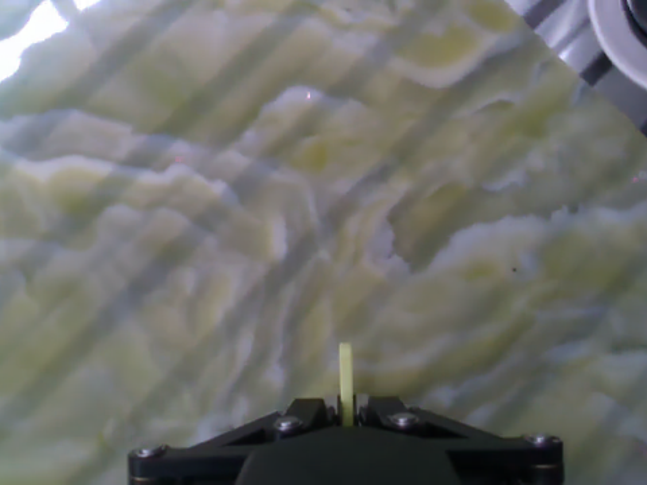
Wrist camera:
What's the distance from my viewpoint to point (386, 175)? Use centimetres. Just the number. 27.8
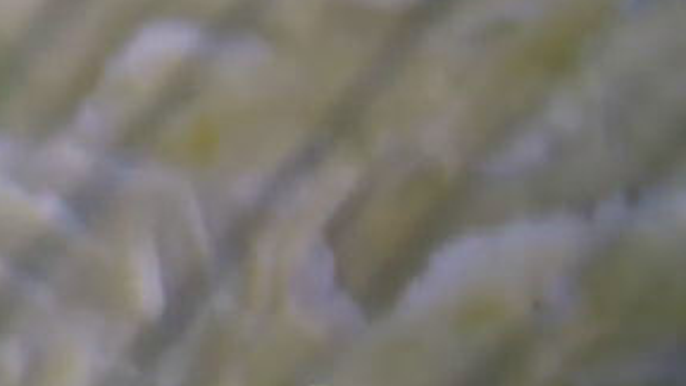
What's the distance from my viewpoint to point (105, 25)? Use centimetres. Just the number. 30.0
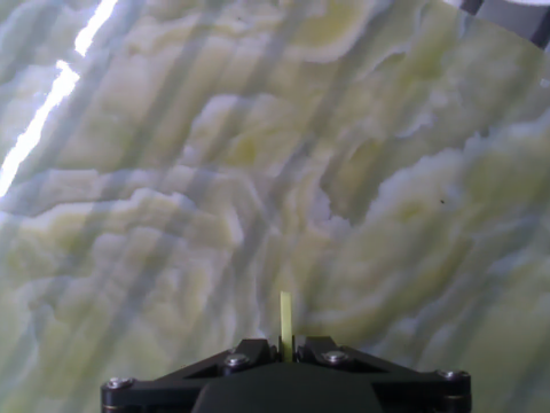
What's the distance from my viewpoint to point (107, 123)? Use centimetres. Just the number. 28.3
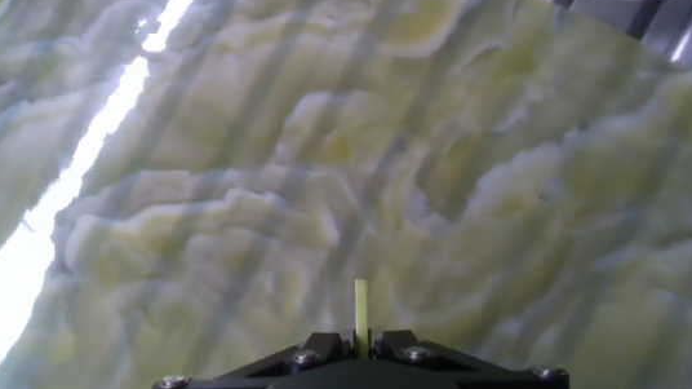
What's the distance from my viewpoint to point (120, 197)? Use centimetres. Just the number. 31.8
